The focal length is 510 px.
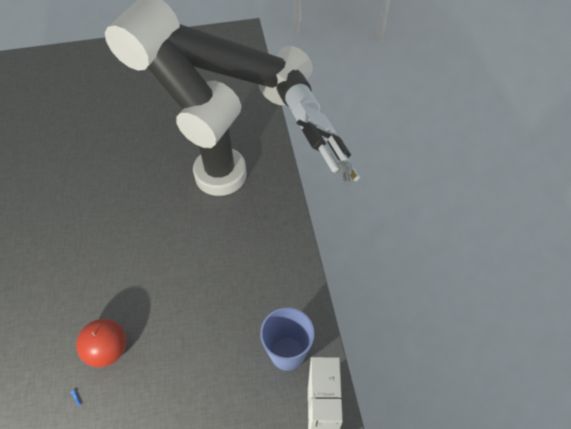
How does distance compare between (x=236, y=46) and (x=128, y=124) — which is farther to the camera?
(x=128, y=124)

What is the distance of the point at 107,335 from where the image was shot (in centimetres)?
84.6

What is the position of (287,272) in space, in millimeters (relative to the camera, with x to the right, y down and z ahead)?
(5, 110, 984)

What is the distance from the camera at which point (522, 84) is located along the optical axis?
217.1 centimetres

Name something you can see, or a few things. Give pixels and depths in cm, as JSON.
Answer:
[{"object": "box", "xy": [325, 394], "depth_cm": 69.5}, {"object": "cup", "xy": [287, 337], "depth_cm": 90.8}, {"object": "bolt", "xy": [345, 171], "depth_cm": 89.6}]

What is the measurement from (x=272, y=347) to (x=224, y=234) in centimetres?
25.8

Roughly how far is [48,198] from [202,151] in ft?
1.17

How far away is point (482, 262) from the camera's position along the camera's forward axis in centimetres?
170.9

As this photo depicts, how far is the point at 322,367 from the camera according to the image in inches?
28.13

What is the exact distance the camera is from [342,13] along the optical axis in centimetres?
244.6

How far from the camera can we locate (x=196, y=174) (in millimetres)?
1071

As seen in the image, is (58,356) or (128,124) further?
(128,124)

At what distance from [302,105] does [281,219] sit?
0.23 m

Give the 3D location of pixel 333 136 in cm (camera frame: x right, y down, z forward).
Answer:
(9.2, -14.8, 98.1)

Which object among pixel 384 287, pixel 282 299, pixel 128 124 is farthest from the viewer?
pixel 384 287

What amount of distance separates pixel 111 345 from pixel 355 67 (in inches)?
68.52

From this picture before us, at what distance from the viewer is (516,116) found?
206.8 centimetres

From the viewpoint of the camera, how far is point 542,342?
155.7 cm
